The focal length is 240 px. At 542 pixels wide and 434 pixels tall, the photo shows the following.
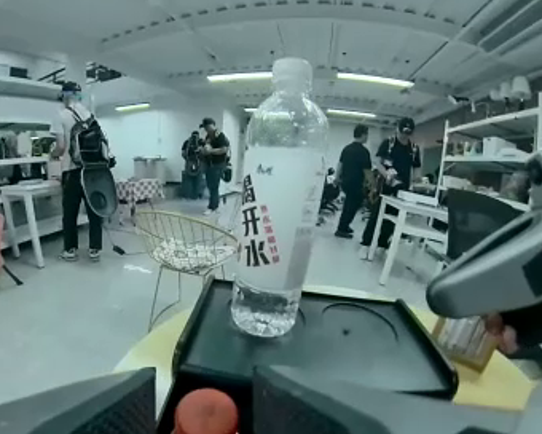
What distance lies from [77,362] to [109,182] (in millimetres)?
1540

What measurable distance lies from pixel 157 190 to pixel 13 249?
2200mm

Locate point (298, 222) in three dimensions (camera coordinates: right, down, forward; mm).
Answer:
(20, 4, 178)

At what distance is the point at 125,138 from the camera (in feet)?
16.626

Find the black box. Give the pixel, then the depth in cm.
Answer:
(377,339), 22.4 cm

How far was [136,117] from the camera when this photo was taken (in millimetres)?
5029

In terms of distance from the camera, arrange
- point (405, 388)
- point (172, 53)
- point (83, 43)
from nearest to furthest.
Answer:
point (405, 388) → point (83, 43) → point (172, 53)

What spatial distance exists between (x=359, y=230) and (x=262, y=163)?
4.480 metres

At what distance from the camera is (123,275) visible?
1741 millimetres

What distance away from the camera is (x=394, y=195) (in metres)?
2.909

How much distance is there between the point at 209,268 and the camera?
1.071 meters

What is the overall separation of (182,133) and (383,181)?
4373 millimetres

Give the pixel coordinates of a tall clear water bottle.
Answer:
[274, 211]

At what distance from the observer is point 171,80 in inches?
184.65

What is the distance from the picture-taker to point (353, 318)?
25.3cm

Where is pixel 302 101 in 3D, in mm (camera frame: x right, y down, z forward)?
(25, -83, 173)

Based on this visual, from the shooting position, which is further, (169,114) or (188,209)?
(169,114)

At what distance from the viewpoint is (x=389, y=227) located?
3111 millimetres
